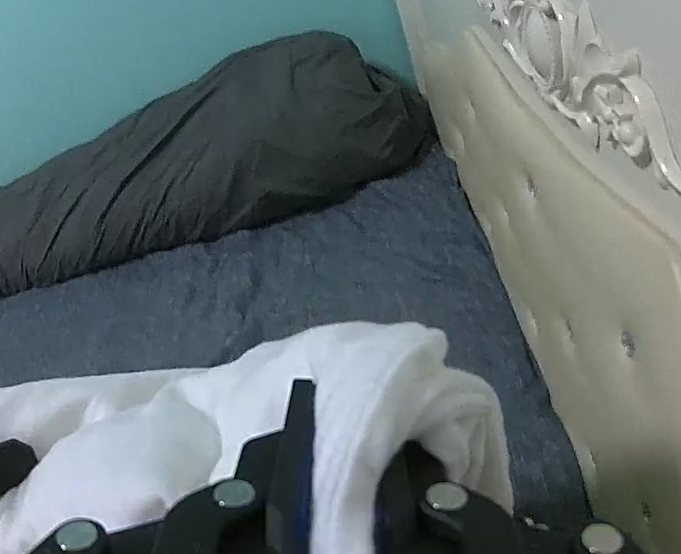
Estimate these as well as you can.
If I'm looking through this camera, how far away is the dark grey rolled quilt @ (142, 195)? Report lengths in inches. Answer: The camera is 35 inches from the dark grey rolled quilt @ (142, 195).
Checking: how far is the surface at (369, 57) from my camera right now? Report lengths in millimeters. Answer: That's 1011 millimeters.
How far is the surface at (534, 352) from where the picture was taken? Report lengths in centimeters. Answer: 57 centimeters, roughly.
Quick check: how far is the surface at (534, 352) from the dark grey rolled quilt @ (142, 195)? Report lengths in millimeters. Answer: The distance is about 722 millimeters.
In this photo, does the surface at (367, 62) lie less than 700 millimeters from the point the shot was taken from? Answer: nope
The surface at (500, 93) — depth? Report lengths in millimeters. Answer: Roughly 450 millimeters.
